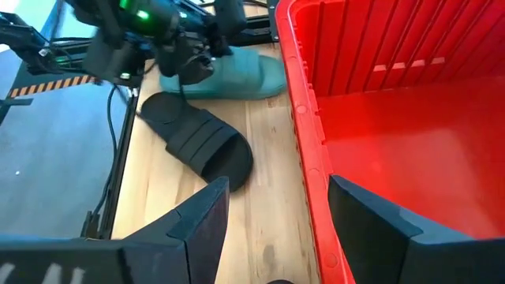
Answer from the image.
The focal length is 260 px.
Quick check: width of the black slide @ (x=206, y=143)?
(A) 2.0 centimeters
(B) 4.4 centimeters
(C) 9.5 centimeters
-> C
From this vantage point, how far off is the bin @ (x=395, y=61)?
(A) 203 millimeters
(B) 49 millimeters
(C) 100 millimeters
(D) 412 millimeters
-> D
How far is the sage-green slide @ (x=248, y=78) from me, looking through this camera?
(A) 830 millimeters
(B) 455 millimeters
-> B
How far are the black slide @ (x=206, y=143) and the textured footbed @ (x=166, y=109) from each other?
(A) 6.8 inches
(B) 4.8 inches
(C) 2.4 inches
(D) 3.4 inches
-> B
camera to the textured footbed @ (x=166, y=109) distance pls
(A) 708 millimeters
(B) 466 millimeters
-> B
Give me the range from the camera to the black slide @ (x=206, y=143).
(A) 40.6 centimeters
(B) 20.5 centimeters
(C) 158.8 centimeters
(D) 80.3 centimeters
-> A
